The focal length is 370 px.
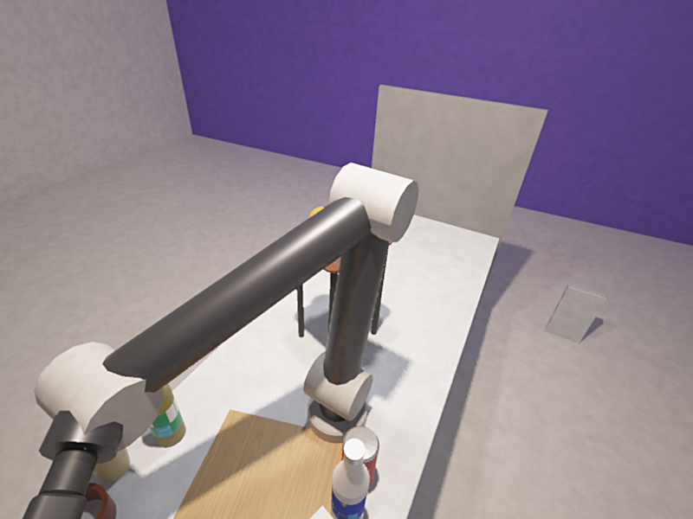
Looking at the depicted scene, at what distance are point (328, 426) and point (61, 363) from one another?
0.495 meters

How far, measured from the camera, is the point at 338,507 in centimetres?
60.0

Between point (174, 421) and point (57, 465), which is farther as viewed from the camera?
point (174, 421)

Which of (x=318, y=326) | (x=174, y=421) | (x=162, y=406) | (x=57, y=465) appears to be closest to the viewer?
(x=57, y=465)

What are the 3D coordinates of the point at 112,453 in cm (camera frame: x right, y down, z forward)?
(-27.8, 23.1, 43.4)

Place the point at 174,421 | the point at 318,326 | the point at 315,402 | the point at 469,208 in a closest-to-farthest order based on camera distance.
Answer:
1. the point at 174,421
2. the point at 315,402
3. the point at 318,326
4. the point at 469,208

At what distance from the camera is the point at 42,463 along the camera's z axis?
53.37 inches

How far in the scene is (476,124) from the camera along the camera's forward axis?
1.302m

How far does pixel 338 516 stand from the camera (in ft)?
2.036

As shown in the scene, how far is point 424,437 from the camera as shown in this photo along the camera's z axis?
793 millimetres

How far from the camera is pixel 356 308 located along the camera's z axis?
2.072ft

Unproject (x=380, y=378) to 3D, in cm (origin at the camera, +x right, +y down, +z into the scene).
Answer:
(8.5, 29.7, 91.0)

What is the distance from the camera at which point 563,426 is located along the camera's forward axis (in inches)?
62.15

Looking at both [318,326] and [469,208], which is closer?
[318,326]

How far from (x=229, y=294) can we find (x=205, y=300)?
0.107 feet

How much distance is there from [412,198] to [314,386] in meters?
0.417

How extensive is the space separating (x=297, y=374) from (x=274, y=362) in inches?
2.78

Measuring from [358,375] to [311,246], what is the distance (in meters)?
0.329

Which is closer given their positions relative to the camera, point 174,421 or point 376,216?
point 376,216

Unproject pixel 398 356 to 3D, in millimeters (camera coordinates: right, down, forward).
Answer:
(136, 258, 967)

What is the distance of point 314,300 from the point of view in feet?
3.700

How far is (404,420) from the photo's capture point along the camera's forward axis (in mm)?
822

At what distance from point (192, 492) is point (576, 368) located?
1850mm
